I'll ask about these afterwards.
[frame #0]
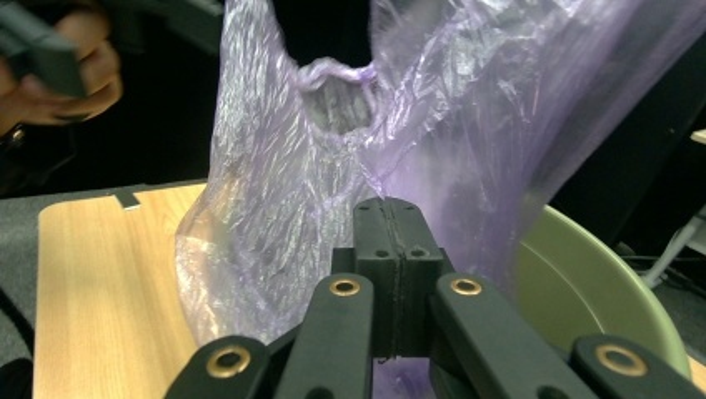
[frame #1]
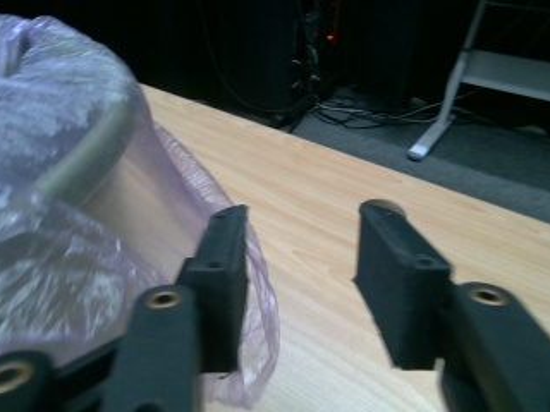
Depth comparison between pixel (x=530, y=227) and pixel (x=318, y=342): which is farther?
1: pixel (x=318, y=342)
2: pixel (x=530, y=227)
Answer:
2
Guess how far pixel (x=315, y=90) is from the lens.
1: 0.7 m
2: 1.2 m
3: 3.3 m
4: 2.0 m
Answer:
4
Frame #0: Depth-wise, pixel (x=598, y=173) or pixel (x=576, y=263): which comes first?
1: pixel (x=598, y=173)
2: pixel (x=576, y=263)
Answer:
2
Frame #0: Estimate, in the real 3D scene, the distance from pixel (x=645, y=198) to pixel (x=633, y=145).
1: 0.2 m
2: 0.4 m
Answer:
1
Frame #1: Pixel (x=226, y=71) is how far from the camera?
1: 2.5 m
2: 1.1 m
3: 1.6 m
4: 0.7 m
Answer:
3
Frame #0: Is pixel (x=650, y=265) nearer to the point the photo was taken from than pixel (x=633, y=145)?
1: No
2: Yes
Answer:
1
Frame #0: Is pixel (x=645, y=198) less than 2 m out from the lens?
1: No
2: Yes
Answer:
2
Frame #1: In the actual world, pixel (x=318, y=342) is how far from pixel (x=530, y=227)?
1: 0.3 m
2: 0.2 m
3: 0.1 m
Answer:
1
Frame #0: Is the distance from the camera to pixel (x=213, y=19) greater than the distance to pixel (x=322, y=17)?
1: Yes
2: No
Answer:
2
